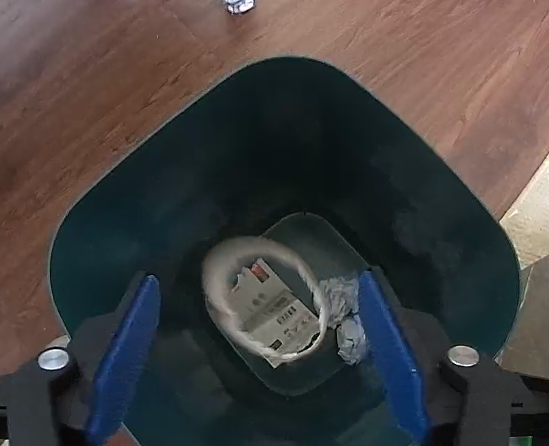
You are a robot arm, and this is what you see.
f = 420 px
camera to the surface at column 331, row 267 longer than camera to the bin at column 278, row 143? Write 1 for yes and 0 for no.
Answer: 1
Could you work out the distance between the surface at column 198, row 173 and the surface at column 331, row 267? In inches, please.
Answer: 9.0
What depth does the camera see the surface at column 198, row 173 at? In inches, please.
Answer: 11.8
What distance separates the surface at column 167, row 440 from the camera? In inches, please.
Answer: 8.5
Roughly how far is the surface at column 122, row 96 from the bin at column 278, row 143 in the actual scene? In inches, please.
Answer: 13.8
